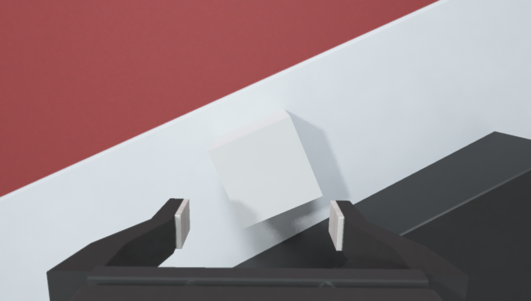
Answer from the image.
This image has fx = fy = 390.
To reach the block at 264,168, how far do I go left or right, up or down, forward or back (cm)? Format: JSON Positive means right and down and forward. -> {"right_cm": 0.2, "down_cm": -1.0, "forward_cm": 3.8}
How far left or right, up or down, and forward or back must the fingertips move to reach the surface at 519,2 (cm)? Format: JSON Count right and down and forward as positive. -> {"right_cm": 15.7, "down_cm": -10.0, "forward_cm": 9.0}
What is the forward (approach-axis) distance from the jaw tips to the surface at 313,164 (cm)? Format: JSON -> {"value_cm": 8.4}
How far forward until the jaws are level with the surface at 320,198 (cm)? Format: JSON -> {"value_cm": 8.4}
Align with the surface at 320,198: left or right? Format: JSON -> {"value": "right"}
How far left or right should I steer the arm to line up with the surface at 313,164 (cm)? Format: JSON Use signs: + is right. -> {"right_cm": 3.4}
